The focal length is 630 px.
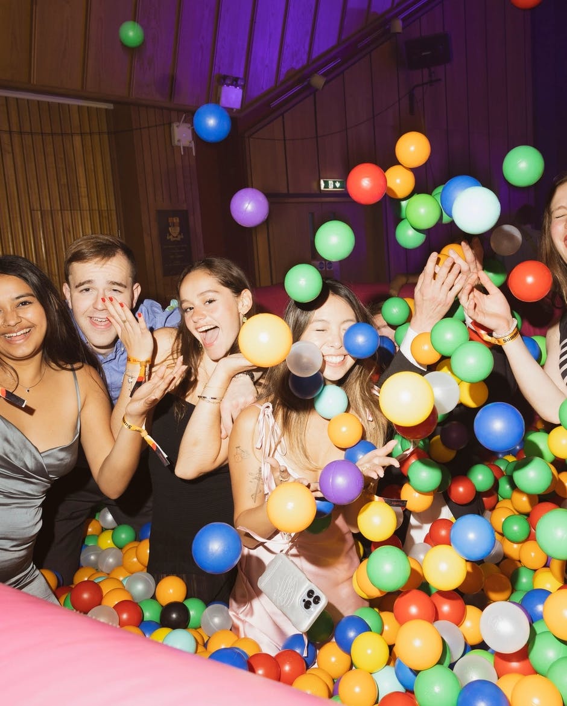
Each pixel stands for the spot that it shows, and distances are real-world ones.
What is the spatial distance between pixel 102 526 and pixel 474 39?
6874 millimetres

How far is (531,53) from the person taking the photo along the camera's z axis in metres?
7.52

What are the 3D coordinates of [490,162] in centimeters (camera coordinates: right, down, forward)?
(249, -229, 752)

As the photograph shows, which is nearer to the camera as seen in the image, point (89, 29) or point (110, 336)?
point (110, 336)

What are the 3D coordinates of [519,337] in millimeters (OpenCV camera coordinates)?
(568, -38, 1508)

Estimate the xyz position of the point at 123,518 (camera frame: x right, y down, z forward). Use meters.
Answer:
(-0.69, 0.71, 2.70)

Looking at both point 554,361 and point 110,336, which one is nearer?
point 554,361

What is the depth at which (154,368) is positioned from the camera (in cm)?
199

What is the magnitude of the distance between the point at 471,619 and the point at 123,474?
1.07m

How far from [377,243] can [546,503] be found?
5.17 meters

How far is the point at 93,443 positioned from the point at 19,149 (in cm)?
338

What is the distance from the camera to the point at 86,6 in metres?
4.48

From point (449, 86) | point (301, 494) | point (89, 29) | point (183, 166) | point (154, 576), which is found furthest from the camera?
point (449, 86)

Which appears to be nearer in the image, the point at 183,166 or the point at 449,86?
the point at 183,166

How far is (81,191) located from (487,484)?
13.3ft

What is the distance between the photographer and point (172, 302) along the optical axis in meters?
2.92

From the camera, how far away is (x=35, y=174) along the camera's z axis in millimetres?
4691

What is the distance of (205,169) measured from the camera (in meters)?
5.68

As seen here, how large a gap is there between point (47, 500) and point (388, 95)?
5.85 meters

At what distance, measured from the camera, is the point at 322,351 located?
67.1 inches

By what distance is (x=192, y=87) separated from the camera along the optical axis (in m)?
5.35

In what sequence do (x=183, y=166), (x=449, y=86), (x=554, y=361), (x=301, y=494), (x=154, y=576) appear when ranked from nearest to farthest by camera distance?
1. (x=301, y=494)
2. (x=554, y=361)
3. (x=154, y=576)
4. (x=183, y=166)
5. (x=449, y=86)

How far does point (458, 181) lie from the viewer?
1621 millimetres
